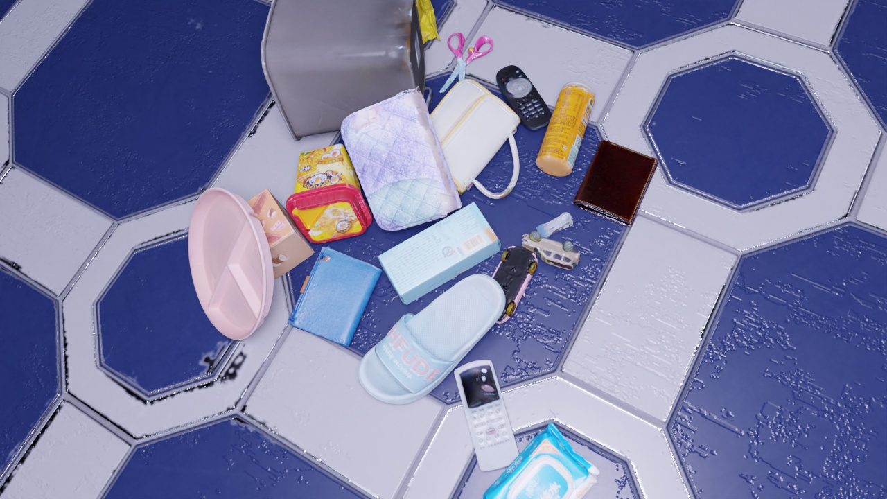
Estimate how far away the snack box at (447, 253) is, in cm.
96.7
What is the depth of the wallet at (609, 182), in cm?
98.3
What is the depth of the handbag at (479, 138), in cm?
101.7
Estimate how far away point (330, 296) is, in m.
0.96
